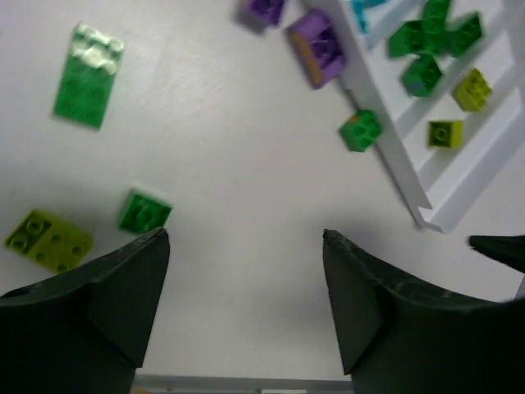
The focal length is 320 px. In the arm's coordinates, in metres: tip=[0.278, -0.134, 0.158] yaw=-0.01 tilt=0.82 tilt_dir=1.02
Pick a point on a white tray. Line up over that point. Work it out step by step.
White tray: pixel (438, 199)
Spot straight below the gripper: (167, 188)
Error right in the picture ≈ 0.365 m
Error up in the picture ≈ -0.041 m
Picture right, in the arm's axes = (cos(yaw), sin(yaw)) = (cos(-0.01), sin(-0.01)) = (1.000, -0.010)
Picture up, in the arm's axes = (-sin(yaw), cos(yaw)) = (0.010, 1.000)
Move = error right · picture right + error up · picture up = 0.365 · (1.000, -0.010) + (-0.041) · (0.010, 1.000) = (0.365, -0.045) m
Target = tip + move = (0.278, -0.134) + (0.365, -0.045) = (0.643, -0.179) m
Distance to move = √(0.365² + (-0.045)²) = 0.368 m
Already lined up (within 0.02 m)? 0.368 ≥ 0.02, so no
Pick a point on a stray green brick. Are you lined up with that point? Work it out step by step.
Stray green brick: pixel (362, 130)
Spot straight below the gripper: (167, 188)
Error right in the picture ≈ 0.197 m
Error up in the picture ≈ 0.050 m
Picture right, in the arm's axes = (cos(yaw), sin(yaw)) = (cos(-0.01), sin(-0.01)) = (1.000, -0.010)
Picture up, in the arm's axes = (-sin(yaw), cos(yaw)) = (0.010, 1.000)
Move = error right · picture right + error up · picture up = 0.197 · (1.000, -0.010) + 0.050 · (0.010, 1.000) = (0.198, 0.048) m
Target = tip + move = (0.278, -0.134) + (0.198, 0.048) = (0.476, -0.086) m
Distance to move = √(0.198² + 0.048²) = 0.204 m
Lined up (within 0.02 m)? 0.204 ≥ 0.02, so no
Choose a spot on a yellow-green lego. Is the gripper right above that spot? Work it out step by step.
Yellow-green lego: pixel (47, 240)
Spot straight below the gripper: (167, 188)
Error right in the picture ≈ -0.090 m
Error up in the picture ≈ -0.027 m
Picture right, in the arm's axes = (cos(yaw), sin(yaw)) = (cos(-0.01), sin(-0.01)) = (1.000, -0.010)
Picture up, in the arm's axes = (-sin(yaw), cos(yaw)) = (0.010, 1.000)
Move = error right · picture right + error up · picture up = -0.090 · (1.000, -0.010) + (-0.027) · (0.010, 1.000) = (-0.090, -0.026) m
Target = tip + move = (0.278, -0.134) + (-0.090, -0.026) = (0.188, -0.160) m
Distance to move = √((-0.090)² + (-0.026)²) = 0.094 m
Lined up (within 0.02 m)? 0.094 ≥ 0.02, so no
